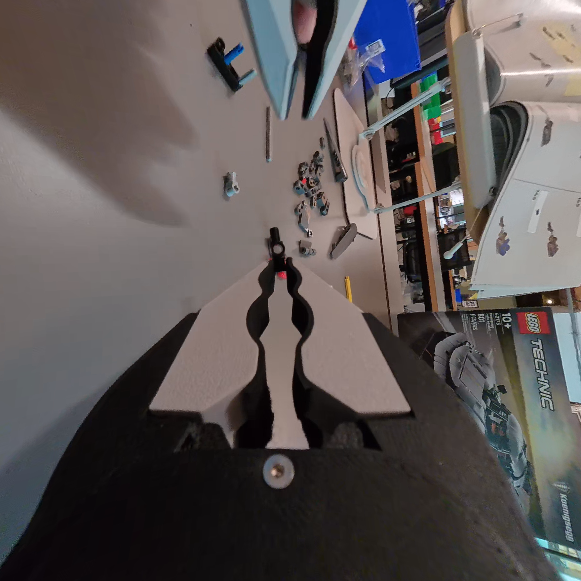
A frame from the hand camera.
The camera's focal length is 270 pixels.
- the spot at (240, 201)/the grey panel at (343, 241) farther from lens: the grey panel at (343, 241)
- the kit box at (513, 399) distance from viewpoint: 50cm
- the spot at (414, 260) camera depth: 323cm
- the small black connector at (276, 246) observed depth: 14cm
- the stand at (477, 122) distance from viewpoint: 34cm
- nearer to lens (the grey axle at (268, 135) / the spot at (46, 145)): the spot at (46, 145)
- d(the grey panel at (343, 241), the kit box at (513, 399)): 45cm
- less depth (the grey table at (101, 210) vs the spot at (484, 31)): the grey table at (101, 210)
